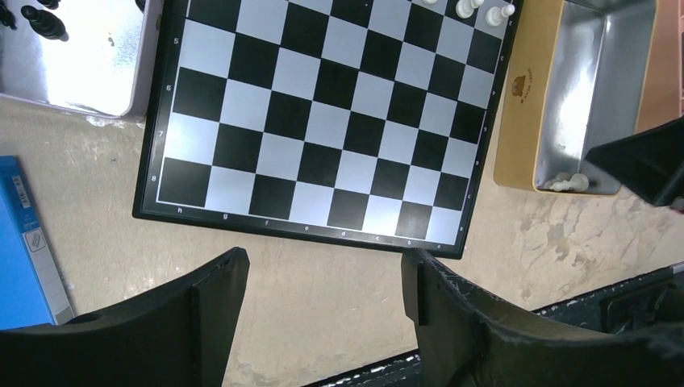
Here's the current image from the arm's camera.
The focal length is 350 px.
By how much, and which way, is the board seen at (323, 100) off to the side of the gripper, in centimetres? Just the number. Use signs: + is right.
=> -1.0
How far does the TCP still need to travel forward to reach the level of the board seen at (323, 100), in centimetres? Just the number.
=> 15.4
